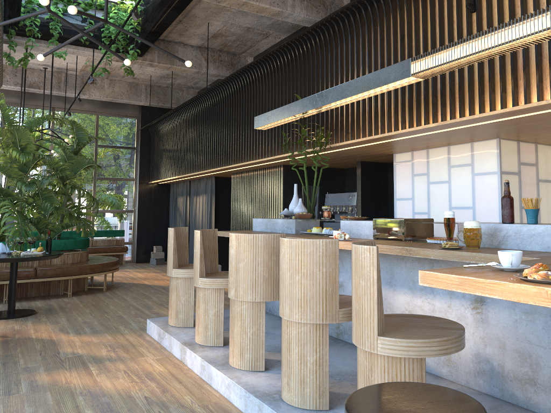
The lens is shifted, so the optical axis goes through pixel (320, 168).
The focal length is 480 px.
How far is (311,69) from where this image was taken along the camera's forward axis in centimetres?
601

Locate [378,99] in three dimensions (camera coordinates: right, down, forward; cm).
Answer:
(60, -72, 498)

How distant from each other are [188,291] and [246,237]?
164cm

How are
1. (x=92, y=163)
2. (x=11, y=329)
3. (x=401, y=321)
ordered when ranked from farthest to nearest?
(x=92, y=163) → (x=11, y=329) → (x=401, y=321)

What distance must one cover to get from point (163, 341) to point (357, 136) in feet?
9.23

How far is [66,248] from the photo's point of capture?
7.61 metres

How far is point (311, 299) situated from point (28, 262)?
633 centimetres

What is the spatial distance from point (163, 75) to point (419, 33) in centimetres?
806

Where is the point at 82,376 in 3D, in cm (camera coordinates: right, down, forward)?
(-186, 163, 373)

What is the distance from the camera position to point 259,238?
11.3 ft

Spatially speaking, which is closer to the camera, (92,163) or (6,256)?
(6,256)

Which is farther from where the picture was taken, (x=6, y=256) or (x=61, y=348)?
(x=6, y=256)

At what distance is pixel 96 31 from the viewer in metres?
7.83

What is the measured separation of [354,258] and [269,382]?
1394 millimetres

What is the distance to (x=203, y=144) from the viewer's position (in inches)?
364

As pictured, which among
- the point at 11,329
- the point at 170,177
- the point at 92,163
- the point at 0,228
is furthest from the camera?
the point at 170,177

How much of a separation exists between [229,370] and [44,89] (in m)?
9.42

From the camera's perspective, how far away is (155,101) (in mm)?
11959

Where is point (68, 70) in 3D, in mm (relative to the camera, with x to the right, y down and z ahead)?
(-5642, -2193, 10669)

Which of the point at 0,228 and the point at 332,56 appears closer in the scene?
the point at 332,56

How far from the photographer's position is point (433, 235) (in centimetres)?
340

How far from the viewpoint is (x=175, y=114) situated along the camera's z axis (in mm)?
10611

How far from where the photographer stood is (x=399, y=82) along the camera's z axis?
12.5ft
